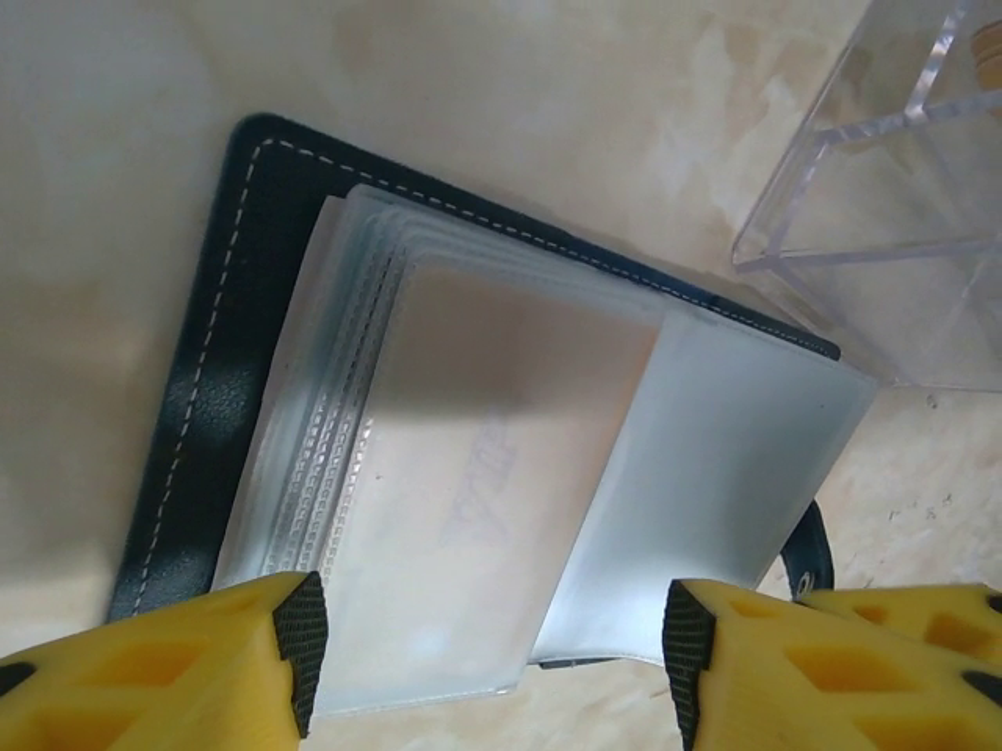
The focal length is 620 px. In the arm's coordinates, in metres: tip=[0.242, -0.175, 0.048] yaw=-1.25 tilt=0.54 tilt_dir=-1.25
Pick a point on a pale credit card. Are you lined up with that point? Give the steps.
Pale credit card: pixel (470, 470)
Spot straight below the gripper: (430, 521)
Gap right in the picture ≈ 0.008 m
Gap up in the picture ≈ 0.009 m
Picture right, in the arm's axes = (cos(yaw), sin(yaw)) = (cos(-1.25), sin(-1.25)) = (0.315, -0.949)
Picture up, in the arm's axes = (-sin(yaw), cos(yaw)) = (0.949, 0.315)
Move = gap right * picture right + gap up * picture up = 0.008 * (0.315, -0.949) + 0.009 * (0.949, 0.315) = (0.011, -0.005) m
Goal = tip + move = (0.242, -0.175) + (0.011, -0.005) = (0.253, -0.180) m
Distance to move = sqrt(0.011^2 + (-0.005)^2) = 0.012 m
Lined up (within 0.02 m)? 0.012 < 0.02, so yes
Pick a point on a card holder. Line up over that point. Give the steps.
Card holder: pixel (204, 360)
Spot straight below the gripper: (430, 521)
Gap right in the picture ≈ -0.030 m
Gap up in the picture ≈ 0.035 m
Picture right, in the arm's axes = (cos(yaw), sin(yaw)) = (cos(-1.25), sin(-1.25)) = (0.315, -0.949)
Picture up, in the arm's axes = (-sin(yaw), cos(yaw)) = (0.949, 0.315)
Move = gap right * picture right + gap up * picture up = -0.030 * (0.315, -0.949) + 0.035 * (0.949, 0.315) = (0.024, 0.039) m
Goal = tip + move = (0.242, -0.175) + (0.024, 0.039) = (0.266, -0.136) m
Distance to move = sqrt(0.024^2 + 0.039^2) = 0.046 m
Lined up already (within 0.02 m)? 0.046 >= 0.02, so no
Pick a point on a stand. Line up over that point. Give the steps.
Stand: pixel (908, 188)
Spot straight below the gripper: (430, 521)
Gap right in the picture ≈ 0.146 m
Gap up in the picture ≈ 0.047 m
Picture right, in the arm's axes = (cos(yaw), sin(yaw)) = (cos(-1.25), sin(-1.25)) = (0.315, -0.949)
Picture up, in the arm's axes = (-sin(yaw), cos(yaw)) = (0.949, 0.315)
Move = gap right * picture right + gap up * picture up = 0.146 * (0.315, -0.949) + 0.047 * (0.949, 0.315) = (0.091, -0.124) m
Goal = tip + move = (0.242, -0.175) + (0.091, -0.124) = (0.333, -0.299) m
Distance to move = sqrt(0.091^2 + (-0.124)^2) = 0.154 m
Lined up already (within 0.02 m)? 0.154 >= 0.02, so no
